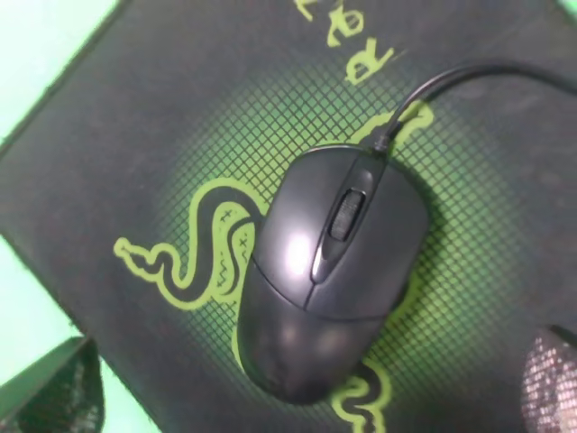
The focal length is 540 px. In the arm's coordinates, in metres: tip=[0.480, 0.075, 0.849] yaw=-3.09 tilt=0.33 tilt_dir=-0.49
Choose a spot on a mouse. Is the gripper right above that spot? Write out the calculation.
Mouse: at (341, 234)
Going straight down, the gripper lands at: (362, 258)
Gap right in the image ≈ -0.009 m
Gap up in the image ≈ 0.007 m
Image right, in the arm's axes = (cos(yaw), sin(yaw)) = (cos(-3.09), sin(-3.09)) = (-0.999, -0.052)
Image up, in the arm's axes = (-sin(yaw), cos(yaw)) = (0.052, -0.999)
Move = gap right × image right + gap up × image up = -0.009 × (-0.999, -0.052) + 0.007 × (0.052, -0.999) = (0.009, -0.007) m
Target = tip + move = (0.480, 0.075) + (0.009, -0.007) = (0.489, 0.068) m
Length of the move = √(0.009² + (-0.007)²) = 0.011 m
Lined up (within 0.02 m)? 0.011 < 0.02, so yes
